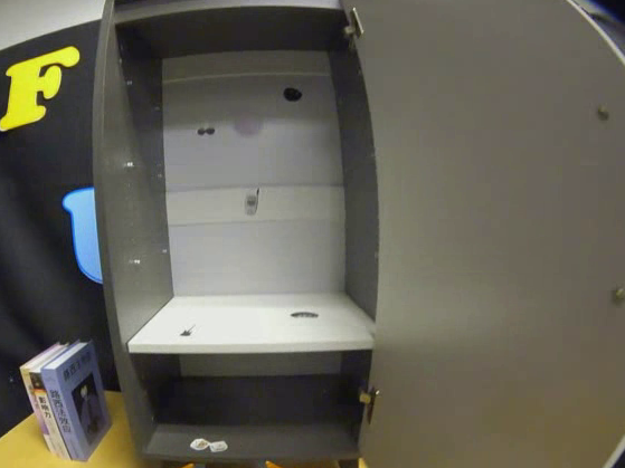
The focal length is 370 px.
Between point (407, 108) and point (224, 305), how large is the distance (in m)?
0.458

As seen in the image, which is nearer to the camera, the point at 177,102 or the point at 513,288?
the point at 513,288

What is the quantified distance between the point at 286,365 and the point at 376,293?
319mm

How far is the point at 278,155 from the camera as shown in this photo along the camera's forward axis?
27.21 inches

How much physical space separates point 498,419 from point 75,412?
654mm

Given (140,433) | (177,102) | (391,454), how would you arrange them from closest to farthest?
1. (391,454)
2. (140,433)
3. (177,102)

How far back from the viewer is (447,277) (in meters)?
0.290

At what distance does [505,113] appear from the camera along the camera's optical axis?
0.206m

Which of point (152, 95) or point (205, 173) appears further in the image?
point (205, 173)

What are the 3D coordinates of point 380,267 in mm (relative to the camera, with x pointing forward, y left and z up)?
(432, -82, -43)

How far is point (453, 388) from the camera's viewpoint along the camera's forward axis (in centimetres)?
26.0

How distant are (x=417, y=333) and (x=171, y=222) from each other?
51.5cm

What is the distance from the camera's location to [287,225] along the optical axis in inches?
27.37

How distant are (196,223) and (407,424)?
1.764 feet

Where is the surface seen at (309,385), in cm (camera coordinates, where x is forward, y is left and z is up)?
(64.2, -0.3, -32.8)

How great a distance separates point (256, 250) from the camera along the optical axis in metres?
0.690

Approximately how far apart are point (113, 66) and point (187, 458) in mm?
644

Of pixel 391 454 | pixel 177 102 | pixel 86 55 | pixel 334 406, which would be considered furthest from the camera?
pixel 86 55

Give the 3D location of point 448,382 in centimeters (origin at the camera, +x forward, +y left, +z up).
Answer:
(26.8, -12.0, -13.1)

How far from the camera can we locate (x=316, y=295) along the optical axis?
0.663 m

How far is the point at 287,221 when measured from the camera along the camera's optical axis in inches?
27.36

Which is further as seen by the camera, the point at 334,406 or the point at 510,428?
the point at 334,406

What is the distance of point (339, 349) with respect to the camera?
1.436ft
